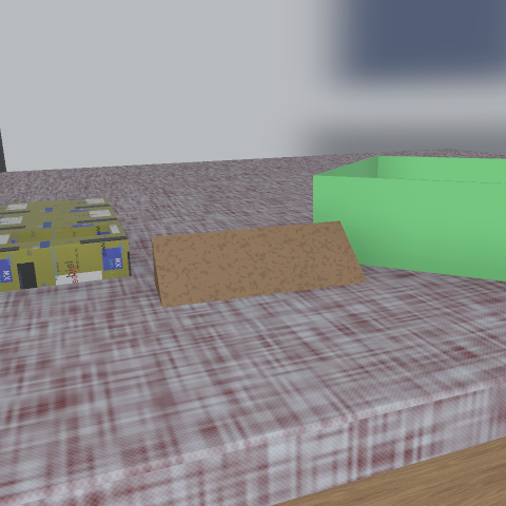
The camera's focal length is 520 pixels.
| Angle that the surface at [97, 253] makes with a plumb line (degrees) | 0 |
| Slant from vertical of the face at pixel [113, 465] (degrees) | 89 |
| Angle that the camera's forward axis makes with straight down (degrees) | 75 |
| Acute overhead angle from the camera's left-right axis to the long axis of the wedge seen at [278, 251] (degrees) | 16 |
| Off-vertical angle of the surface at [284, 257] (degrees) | 54 |
